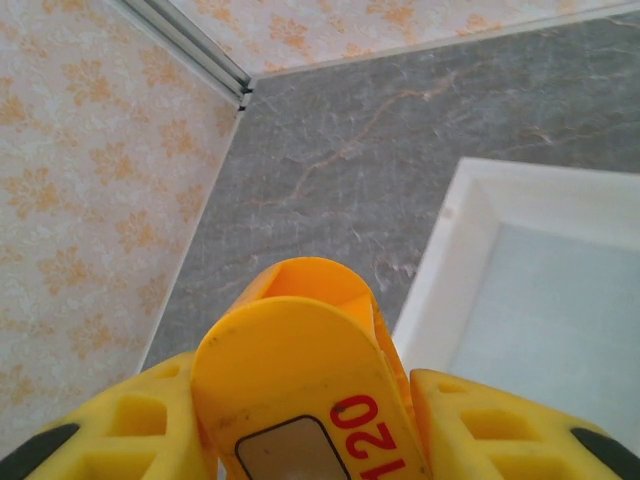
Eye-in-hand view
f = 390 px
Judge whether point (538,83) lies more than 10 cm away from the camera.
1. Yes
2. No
1
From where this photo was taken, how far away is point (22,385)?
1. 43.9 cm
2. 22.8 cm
1
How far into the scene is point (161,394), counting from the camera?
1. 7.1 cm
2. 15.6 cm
1
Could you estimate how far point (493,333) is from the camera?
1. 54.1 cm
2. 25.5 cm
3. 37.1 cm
2
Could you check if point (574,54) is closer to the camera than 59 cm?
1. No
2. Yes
2
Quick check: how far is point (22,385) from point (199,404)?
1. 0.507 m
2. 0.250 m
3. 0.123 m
1
